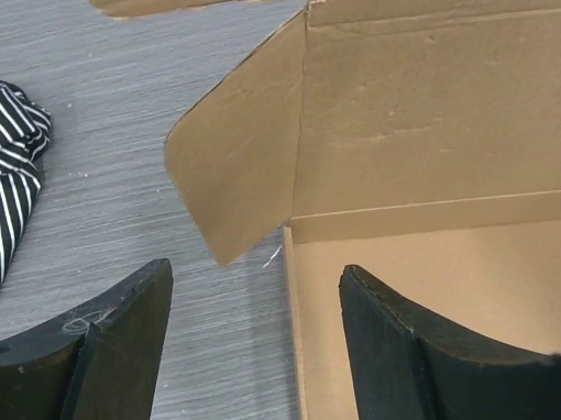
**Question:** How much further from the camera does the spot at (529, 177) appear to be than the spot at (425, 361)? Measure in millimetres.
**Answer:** 207 mm.

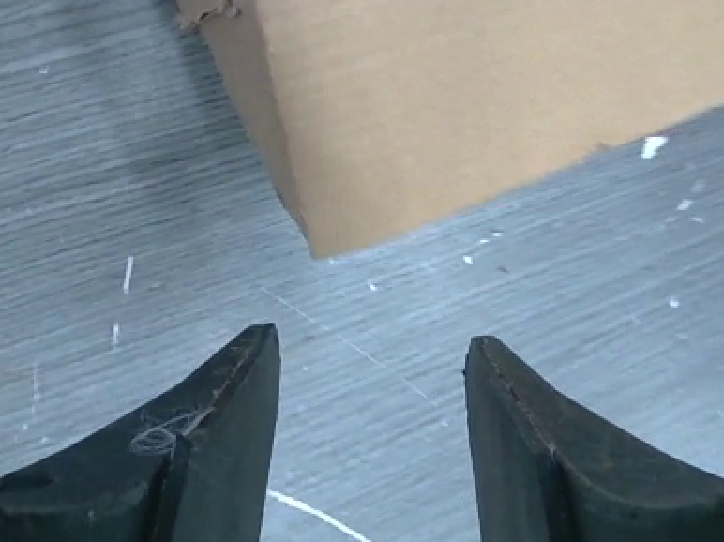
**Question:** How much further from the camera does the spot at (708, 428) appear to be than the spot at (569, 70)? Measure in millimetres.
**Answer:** 137 mm.

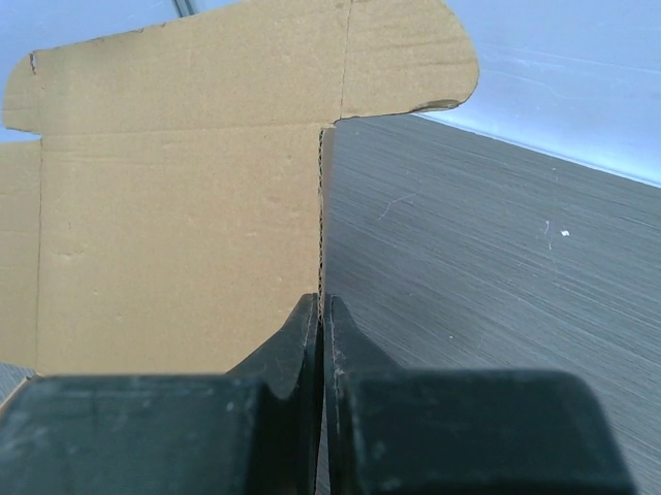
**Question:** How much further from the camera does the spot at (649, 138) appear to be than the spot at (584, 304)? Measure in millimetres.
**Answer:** 72 mm.

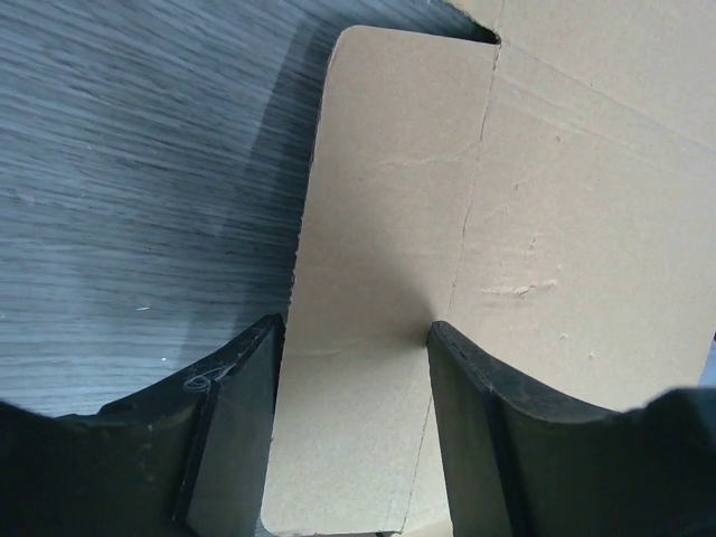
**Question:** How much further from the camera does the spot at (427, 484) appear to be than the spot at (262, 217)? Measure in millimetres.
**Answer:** 29 mm.

